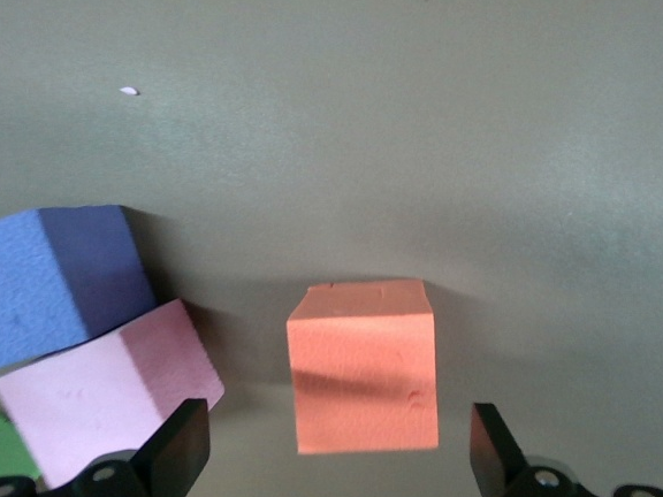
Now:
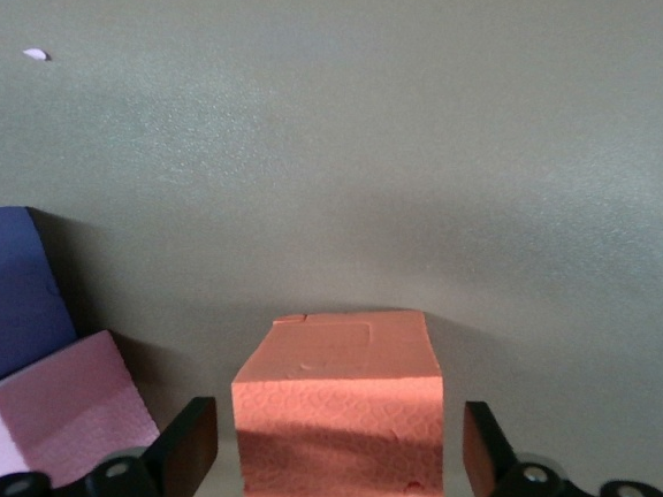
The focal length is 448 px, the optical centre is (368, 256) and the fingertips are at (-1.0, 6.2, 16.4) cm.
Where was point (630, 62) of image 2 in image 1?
[575, 85]
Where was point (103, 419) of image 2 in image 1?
[183, 362]
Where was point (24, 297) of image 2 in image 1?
[120, 272]
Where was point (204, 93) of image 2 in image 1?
[253, 116]
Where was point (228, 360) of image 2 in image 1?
[272, 321]
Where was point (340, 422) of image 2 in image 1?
[363, 347]
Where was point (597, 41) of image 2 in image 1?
[550, 71]
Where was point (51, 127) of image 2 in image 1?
[138, 144]
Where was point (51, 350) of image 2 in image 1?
[141, 312]
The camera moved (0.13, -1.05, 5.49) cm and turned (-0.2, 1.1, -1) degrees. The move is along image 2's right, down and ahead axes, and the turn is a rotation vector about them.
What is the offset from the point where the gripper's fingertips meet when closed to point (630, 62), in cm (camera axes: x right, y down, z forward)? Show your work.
In image 1: (575, 85)
Lens distortion: small
Without the rotation = (575, 85) rotated by (0.2, -1.1, 1) degrees = (568, 88)
Parallax in x = 568 - 630 = -62 px
Pixels from centre = 568 - 368 = 200 px
Depth = (focal length · move right - pixels from centre · move ahead) / parallax = (448 · 0.13 - 200 · 5.49) / (-62) = (58.24 - 1098) / (-62) = -1039.76 / (-62) = 16.8 cm
Right of the camera = (x - centre x) · depth / focal length = (630 - 368) · 16.8 / 448 = 9.8 cm
Down from the camera = (y - centre y) · depth / focal length = (62 - 256) · 16.8 / 448 = -7.3 cm
From the fingertips = (right, down, depth) - fingertips = (9.8, -7.3, 16.8) - (-1.0, 6.2, 16.4) = (10.8, -13.5, 0.4) cm
Between the fingers? no
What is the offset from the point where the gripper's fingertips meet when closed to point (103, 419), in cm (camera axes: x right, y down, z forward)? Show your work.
In image 1: (183, 362)
Lens distortion: small
Without the rotation = (183, 362) rotated by (0.2, -1.1, 1) degrees = (171, 358)
Parallax in x = 171 - 103 = 68 px
Pixels from centre = 171 - 368 = -197 px
Depth = (focal length · move right - pixels from centre · move ahead) / parallax = (448 · 0.13 - (-197) · 5.49) / 68 = (58.24 - (-1081.53)) / 68 = 1139.77 / 68 = 16.8 cm
Right of the camera ≈ -10.1 cm
Down from the camera ≈ 6.2 cm
From the fingertips = (right, down, depth) - fingertips = (-10.1, 6.2, 16.8) - (-1.0, 6.2, 16.4) = (-9.1, 0.0, 0.4) cm
Between the fingers? no
